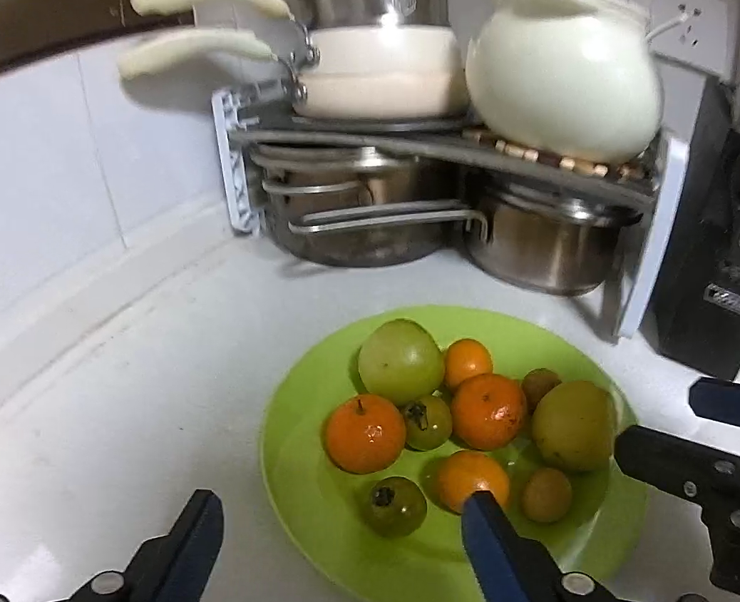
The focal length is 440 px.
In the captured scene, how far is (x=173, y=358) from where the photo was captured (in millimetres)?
311

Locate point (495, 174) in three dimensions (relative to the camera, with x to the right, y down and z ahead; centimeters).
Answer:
(10.9, -11.4, 36.4)

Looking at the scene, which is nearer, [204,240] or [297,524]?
[297,524]

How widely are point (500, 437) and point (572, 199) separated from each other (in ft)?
0.70

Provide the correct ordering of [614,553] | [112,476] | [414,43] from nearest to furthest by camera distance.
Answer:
[614,553], [112,476], [414,43]

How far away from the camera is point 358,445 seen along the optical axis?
0.662 feet

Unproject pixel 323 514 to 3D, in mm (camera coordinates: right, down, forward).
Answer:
(-21, 100, 188)

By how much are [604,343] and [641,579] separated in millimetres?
200

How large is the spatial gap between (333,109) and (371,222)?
0.11 meters

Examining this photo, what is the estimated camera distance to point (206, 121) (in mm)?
415

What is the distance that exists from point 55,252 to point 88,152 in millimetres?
92

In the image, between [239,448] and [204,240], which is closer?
[239,448]

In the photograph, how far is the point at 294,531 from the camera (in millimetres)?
175

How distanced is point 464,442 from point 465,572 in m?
0.08

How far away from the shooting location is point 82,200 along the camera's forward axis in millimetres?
321

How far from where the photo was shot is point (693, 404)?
0.531 ft

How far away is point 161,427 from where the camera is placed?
25.2cm

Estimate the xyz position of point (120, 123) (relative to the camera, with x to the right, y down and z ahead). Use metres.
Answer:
(-0.218, -0.172, 0.330)

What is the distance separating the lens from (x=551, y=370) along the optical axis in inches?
9.93

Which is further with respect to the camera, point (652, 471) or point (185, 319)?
point (185, 319)

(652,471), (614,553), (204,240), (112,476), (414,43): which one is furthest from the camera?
(204,240)

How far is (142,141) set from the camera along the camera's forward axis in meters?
0.36

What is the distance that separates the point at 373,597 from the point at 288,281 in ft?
0.97
